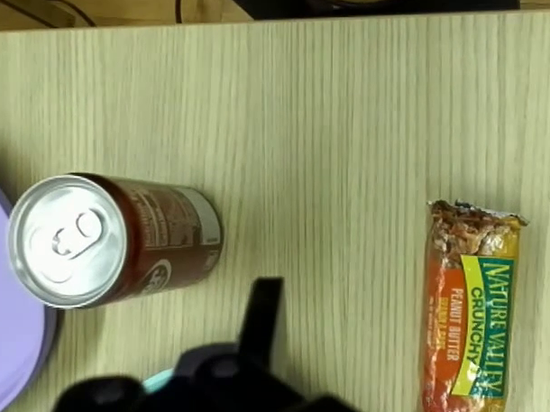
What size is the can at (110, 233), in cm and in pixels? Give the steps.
True size ≈ 10.5 cm
Endpoints: (9, 254), (216, 212)
Size in pixels = sqrt((216 - 9)^2 + (254 - 212)^2) = 211 px
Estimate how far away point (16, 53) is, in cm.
38.8
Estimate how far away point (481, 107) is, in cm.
33.5
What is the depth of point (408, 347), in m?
0.34
